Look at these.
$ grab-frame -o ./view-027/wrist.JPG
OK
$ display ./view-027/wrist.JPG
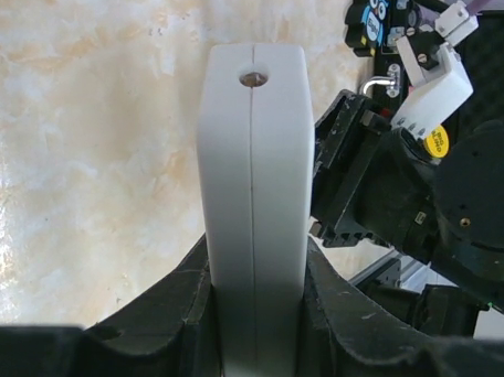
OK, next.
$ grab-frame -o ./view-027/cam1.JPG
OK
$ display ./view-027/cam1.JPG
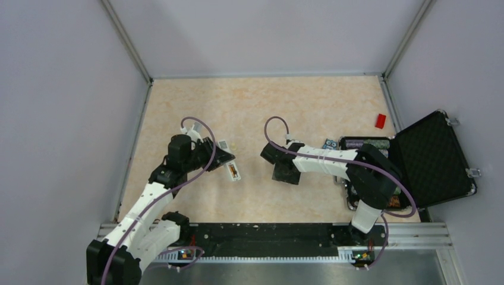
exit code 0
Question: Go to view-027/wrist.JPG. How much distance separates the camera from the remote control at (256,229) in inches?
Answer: 3.4 inches.

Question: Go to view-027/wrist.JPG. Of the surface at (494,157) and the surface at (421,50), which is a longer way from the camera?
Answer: The surface at (421,50).

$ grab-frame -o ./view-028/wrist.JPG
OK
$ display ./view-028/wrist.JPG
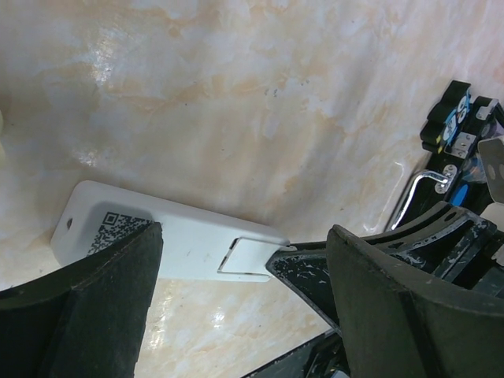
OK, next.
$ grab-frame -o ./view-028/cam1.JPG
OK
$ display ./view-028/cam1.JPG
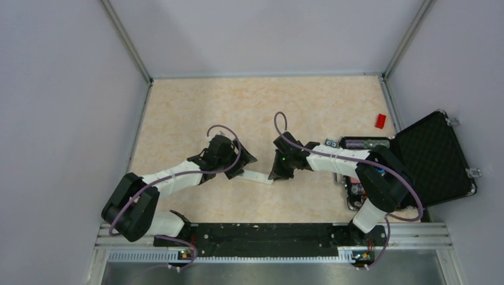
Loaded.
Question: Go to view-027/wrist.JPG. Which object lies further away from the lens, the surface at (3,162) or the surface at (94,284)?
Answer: The surface at (94,284).

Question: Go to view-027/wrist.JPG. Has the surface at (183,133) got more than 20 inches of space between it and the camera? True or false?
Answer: False.

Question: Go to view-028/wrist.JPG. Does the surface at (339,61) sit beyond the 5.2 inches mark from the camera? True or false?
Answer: True.

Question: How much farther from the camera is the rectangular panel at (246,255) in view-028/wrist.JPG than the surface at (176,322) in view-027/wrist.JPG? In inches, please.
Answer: 5.0 inches.

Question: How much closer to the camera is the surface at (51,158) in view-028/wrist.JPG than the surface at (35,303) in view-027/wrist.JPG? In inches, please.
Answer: 5.2 inches.

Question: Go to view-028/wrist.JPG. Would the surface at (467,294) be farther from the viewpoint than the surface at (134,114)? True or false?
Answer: False.

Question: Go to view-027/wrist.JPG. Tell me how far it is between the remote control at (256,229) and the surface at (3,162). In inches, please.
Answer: 7.6 inches.

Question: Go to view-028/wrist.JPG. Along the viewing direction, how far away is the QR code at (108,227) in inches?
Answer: 5.3 inches.

